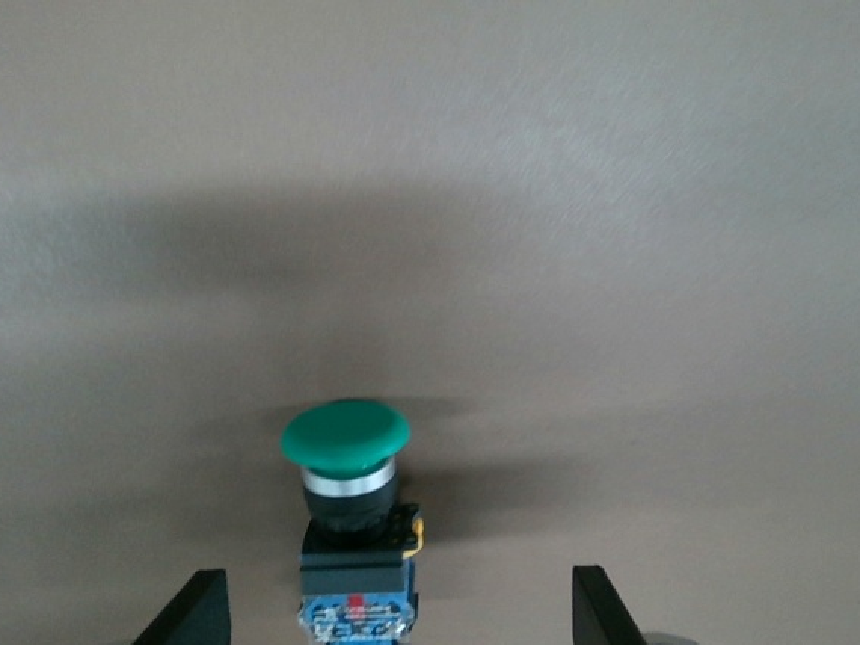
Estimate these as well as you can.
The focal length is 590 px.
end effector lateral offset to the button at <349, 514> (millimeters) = left: 16
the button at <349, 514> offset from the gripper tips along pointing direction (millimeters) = 13
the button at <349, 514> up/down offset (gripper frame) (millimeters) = up: 14
